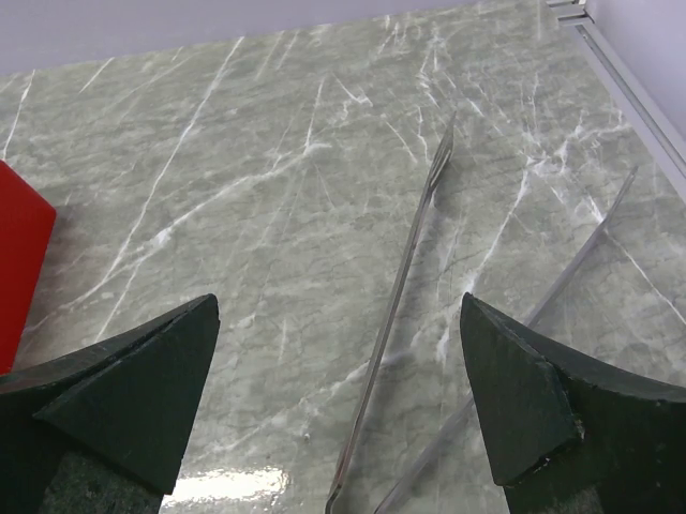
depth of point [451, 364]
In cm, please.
23.7
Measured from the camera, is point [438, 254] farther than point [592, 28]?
no
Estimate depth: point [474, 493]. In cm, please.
20.1
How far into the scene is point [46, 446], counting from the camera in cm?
6.9
